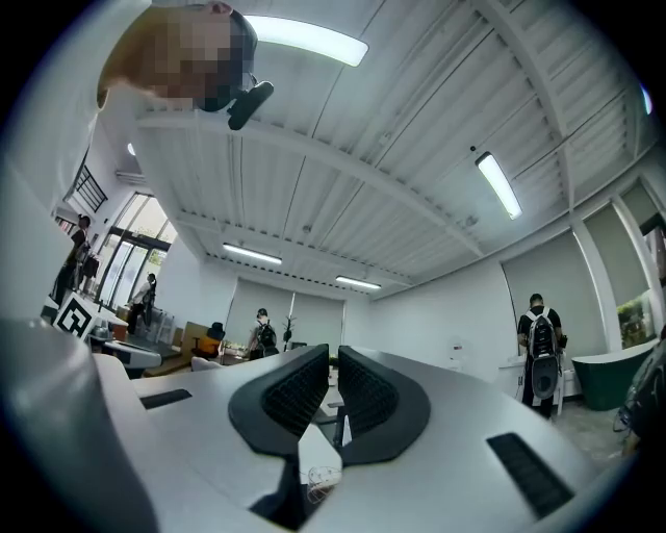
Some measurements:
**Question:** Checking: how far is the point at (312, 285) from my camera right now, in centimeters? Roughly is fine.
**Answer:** 476 centimeters.

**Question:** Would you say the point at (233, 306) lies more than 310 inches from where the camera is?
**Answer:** No.

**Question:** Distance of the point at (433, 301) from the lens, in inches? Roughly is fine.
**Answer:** 129 inches from the camera.

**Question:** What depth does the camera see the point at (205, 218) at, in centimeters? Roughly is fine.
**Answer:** Its depth is about 236 centimeters.

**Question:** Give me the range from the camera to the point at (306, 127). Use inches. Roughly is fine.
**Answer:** 46 inches.

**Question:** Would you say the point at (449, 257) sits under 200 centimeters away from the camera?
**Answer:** No.

